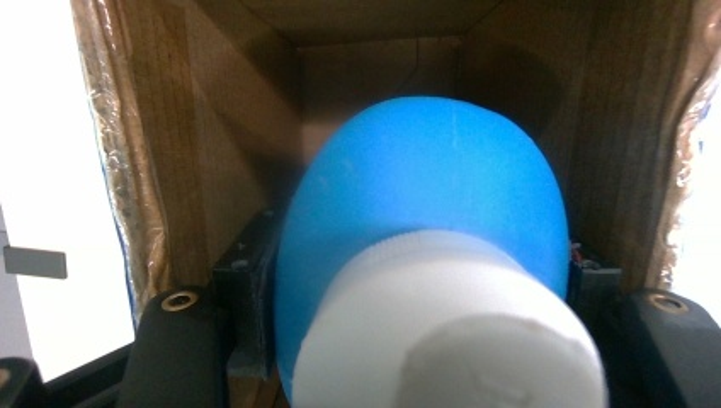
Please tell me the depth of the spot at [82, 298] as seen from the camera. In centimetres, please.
27.8 cm
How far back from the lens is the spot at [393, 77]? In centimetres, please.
22.3 cm
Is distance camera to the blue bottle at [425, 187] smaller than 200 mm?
Yep
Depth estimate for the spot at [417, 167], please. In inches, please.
2.8 in
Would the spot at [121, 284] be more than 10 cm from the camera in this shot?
Yep
